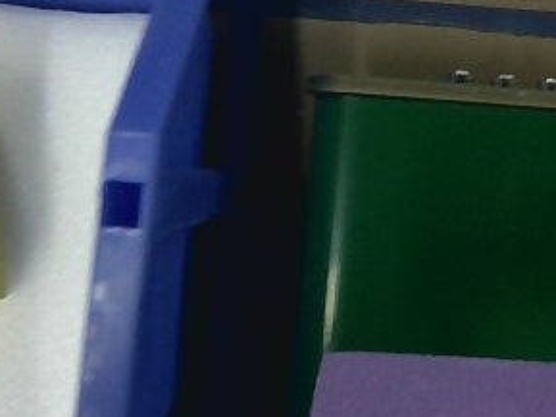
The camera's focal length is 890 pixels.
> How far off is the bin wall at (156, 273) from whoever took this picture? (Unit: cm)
Roughly 24.6 cm
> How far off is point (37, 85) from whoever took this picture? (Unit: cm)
Roughly 33.5 cm
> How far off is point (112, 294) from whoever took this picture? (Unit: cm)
Roughly 22.9 cm
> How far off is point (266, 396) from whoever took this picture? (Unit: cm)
Roughly 36.3 cm
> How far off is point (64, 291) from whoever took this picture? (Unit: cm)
Roughly 33.8 cm
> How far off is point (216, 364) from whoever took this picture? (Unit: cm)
Roughly 36.3 cm
